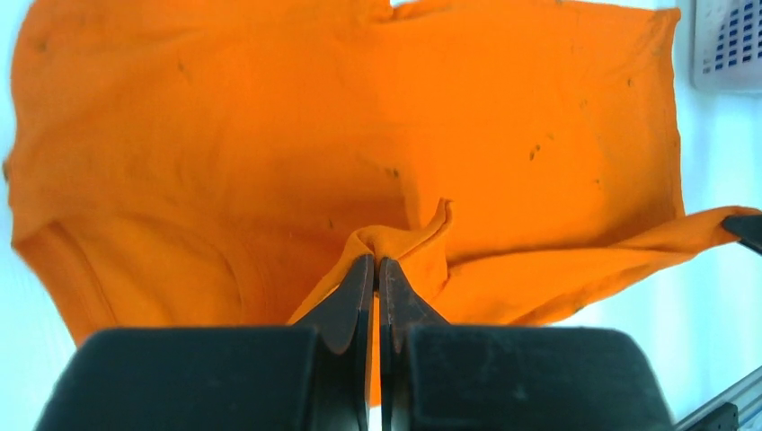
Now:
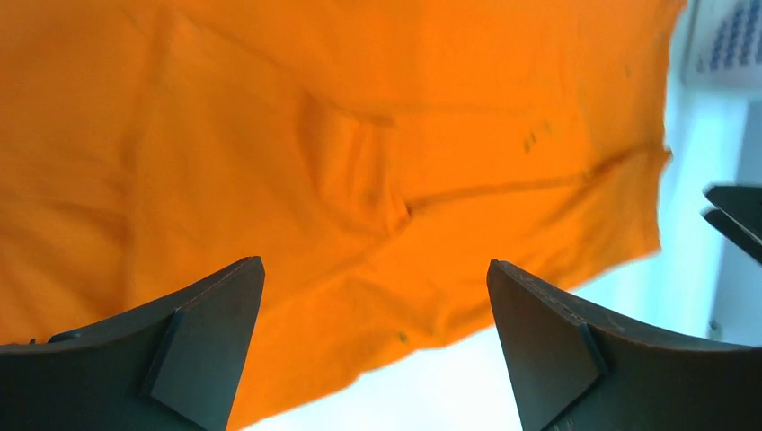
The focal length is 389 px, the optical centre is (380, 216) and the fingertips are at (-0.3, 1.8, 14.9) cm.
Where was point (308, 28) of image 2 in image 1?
[321, 65]
